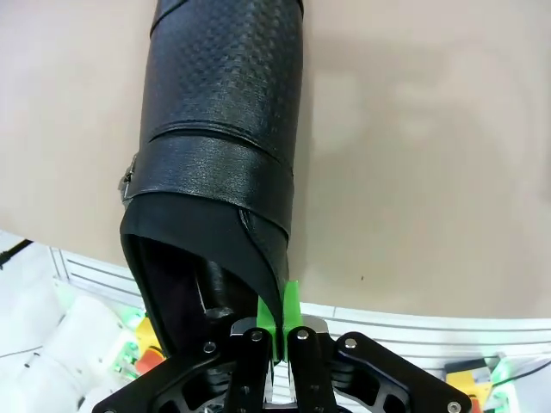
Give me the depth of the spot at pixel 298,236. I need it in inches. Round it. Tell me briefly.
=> The camera is 8 inches from the spot at pixel 298,236.
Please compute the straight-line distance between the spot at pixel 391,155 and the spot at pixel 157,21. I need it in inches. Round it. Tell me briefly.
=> About 6 inches apart.
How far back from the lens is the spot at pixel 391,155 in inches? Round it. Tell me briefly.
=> Roughly 7 inches.
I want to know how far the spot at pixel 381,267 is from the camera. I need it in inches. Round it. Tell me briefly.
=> 8 inches or so.
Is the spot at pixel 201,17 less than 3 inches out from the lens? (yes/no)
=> no
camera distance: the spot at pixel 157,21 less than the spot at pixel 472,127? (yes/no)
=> yes
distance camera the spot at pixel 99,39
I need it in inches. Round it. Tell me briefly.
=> About 7 inches from the camera.
